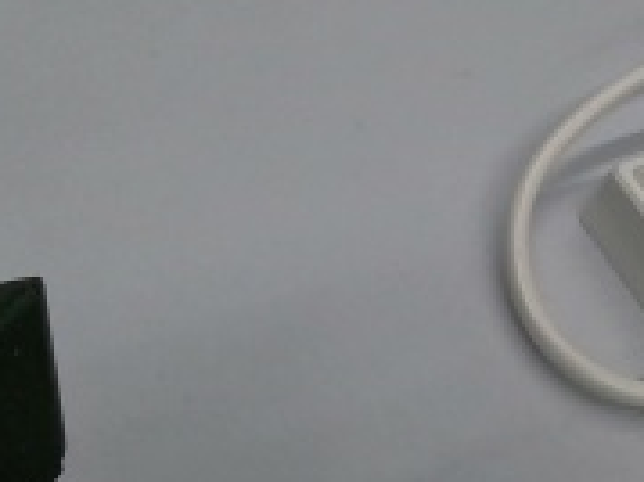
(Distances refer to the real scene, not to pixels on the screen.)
(1) Pixel (188, 196) and pixel (314, 66): distance? Tell me briefly.
Solution: It's about 6.7 centimeters.
(2) Estimate the distance from the camera to pixel (19, 199). Tell me briefly.
Solution: Depth: 22.5 centimeters.
(3) How long would a straight line from pixel (332, 465) to pixel (253, 55) be? Tell me briefly.
Solution: They're about 14.0 centimeters apart.
